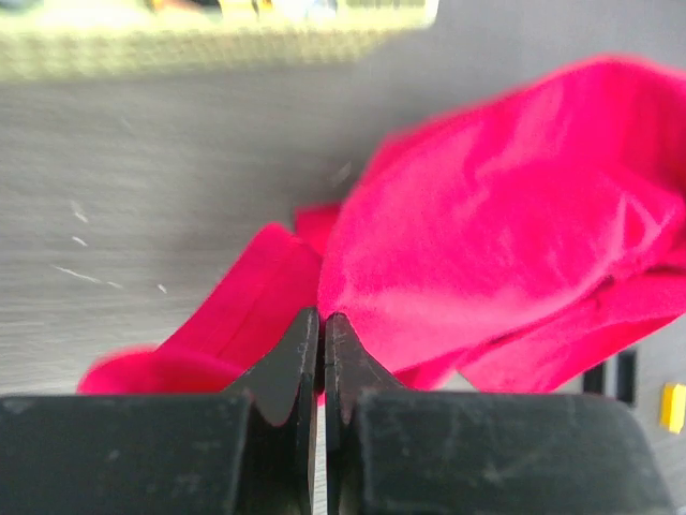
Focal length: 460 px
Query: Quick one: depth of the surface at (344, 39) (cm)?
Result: 32 centimetres
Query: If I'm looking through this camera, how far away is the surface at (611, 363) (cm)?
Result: 53 centimetres
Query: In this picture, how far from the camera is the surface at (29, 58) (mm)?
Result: 235 millimetres
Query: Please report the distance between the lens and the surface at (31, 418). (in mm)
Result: 31 millimetres
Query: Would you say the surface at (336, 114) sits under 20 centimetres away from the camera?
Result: no
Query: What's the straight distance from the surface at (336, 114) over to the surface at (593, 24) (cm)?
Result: 39 centimetres
